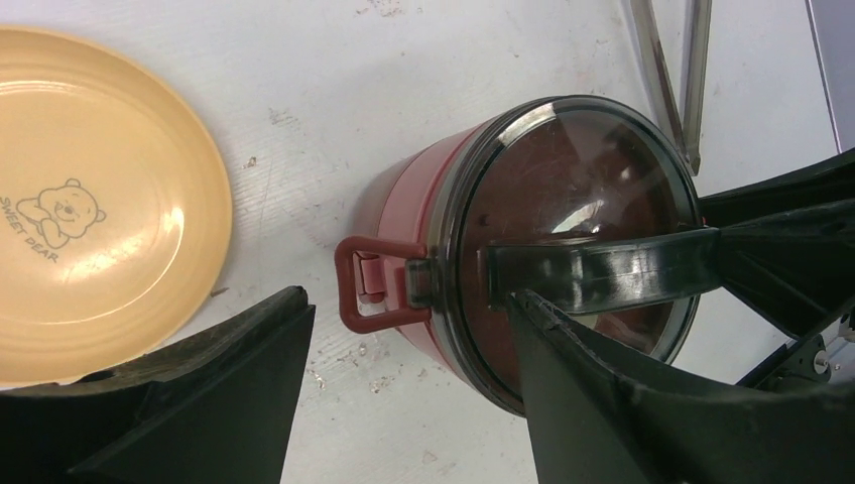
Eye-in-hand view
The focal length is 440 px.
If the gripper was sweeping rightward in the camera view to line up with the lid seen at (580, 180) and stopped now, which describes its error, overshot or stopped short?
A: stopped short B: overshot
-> A: stopped short
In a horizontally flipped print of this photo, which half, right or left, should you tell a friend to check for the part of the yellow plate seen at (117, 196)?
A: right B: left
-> A: right
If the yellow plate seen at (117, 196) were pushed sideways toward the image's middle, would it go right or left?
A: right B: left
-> A: right
